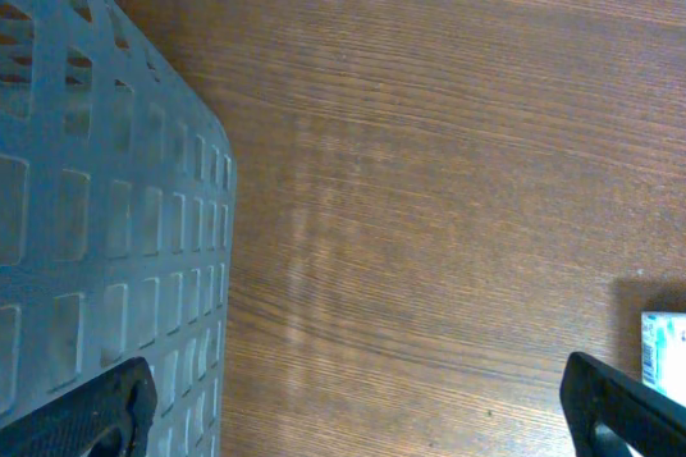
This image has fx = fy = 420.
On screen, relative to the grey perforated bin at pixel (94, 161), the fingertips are lower.
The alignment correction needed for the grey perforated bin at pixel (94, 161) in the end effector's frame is 0.09 m left and 0.03 m up.
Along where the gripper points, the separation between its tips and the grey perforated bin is 0.06 m.
